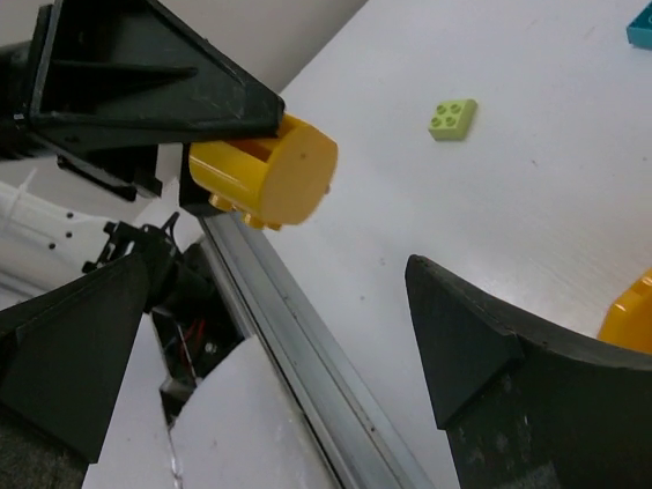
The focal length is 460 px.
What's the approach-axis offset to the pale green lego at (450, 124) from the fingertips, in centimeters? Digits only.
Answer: 27.2
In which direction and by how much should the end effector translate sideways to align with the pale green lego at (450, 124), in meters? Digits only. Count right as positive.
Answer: +0.161
